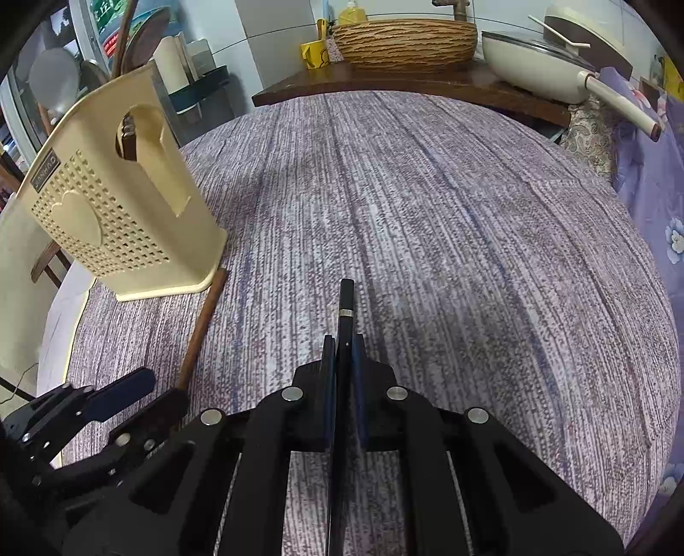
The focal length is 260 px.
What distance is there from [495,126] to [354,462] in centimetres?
36.6

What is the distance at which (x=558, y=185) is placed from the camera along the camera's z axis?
0.176 m

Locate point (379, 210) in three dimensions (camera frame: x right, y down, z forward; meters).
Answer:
(0.027, -0.048, 0.186)

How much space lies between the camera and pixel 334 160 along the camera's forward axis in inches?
9.48

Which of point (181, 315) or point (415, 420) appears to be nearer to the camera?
point (415, 420)

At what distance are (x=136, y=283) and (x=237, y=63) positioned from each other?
0.747m

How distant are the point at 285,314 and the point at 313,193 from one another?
0.110m

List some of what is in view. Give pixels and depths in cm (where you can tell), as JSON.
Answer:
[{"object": "cream pan", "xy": [538, 64]}, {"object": "wooden shelf", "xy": [406, 81], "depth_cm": 41.6}, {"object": "chair", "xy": [46, 261]}, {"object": "yellow mug", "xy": [314, 53], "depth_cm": 63.7}, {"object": "woven basket", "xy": [404, 38]}, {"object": "black chopstick", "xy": [345, 303], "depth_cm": 13.8}]

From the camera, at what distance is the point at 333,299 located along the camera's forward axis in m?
0.150

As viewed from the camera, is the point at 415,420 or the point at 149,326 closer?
the point at 415,420

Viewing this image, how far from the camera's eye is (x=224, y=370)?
0.134 m

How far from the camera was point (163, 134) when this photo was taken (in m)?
0.118

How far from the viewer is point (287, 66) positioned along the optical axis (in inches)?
25.12

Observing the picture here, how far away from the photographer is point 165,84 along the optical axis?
0.421 meters

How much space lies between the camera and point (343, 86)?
18.63 inches

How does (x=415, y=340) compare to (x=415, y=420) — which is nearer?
(x=415, y=420)

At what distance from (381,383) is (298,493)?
72mm

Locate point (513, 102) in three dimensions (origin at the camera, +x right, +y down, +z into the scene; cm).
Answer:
(33.5, -34.2, 35.0)
